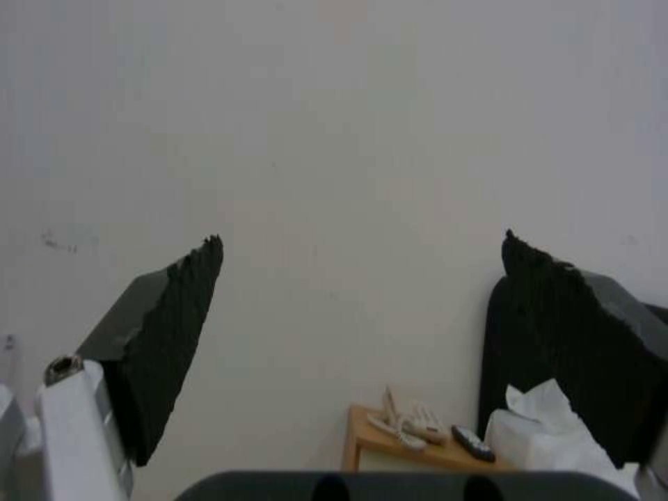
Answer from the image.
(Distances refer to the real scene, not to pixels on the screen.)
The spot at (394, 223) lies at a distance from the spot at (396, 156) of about 175 mm.
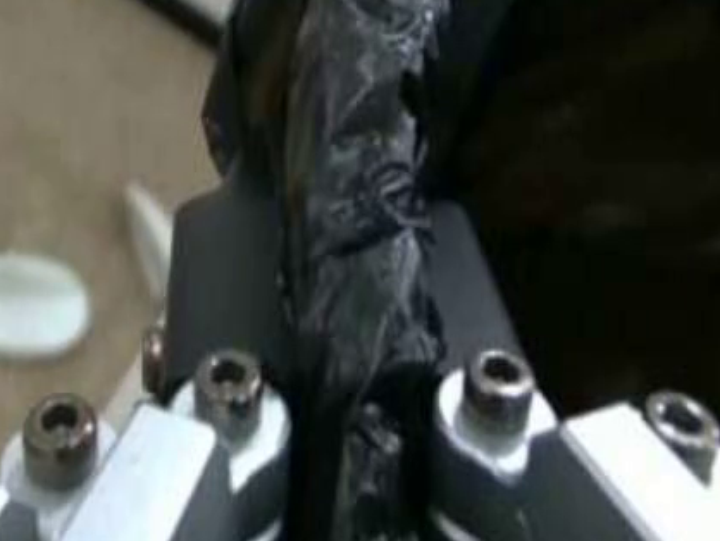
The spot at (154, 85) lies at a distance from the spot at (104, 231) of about 340 mm.
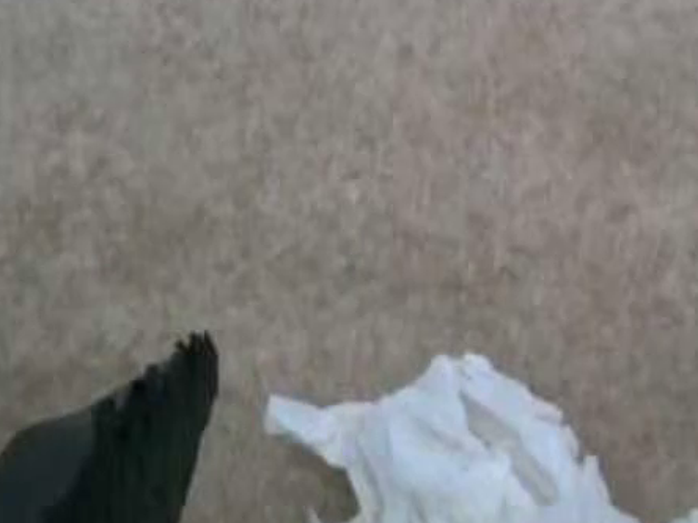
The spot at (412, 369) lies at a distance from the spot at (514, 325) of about 29 mm.
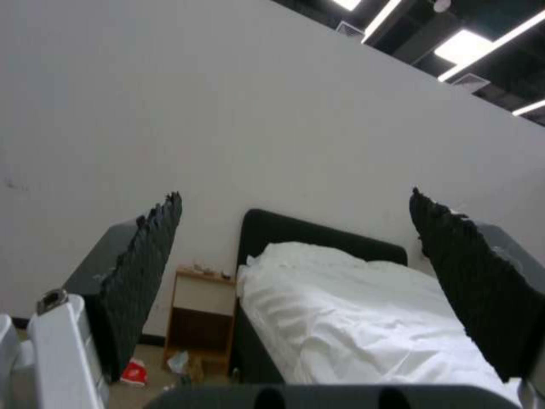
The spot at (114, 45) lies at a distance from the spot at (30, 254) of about 1165 mm.
